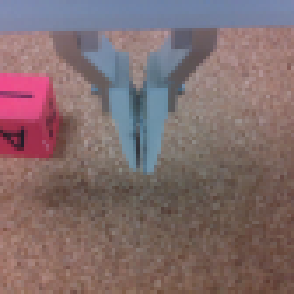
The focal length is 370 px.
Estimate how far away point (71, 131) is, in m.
0.234
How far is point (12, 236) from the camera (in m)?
0.191
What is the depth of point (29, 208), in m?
0.201
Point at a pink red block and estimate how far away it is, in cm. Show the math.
Position in the image: (22, 120)
Endpoints: (29, 75), (29, 155)
Span in the image = 155 - 75 = 80 px
Actual span ≈ 4.6 cm
Distance = focal length × actual span / span in the image = 370 × 4.6 / 80 = 21.3 cm
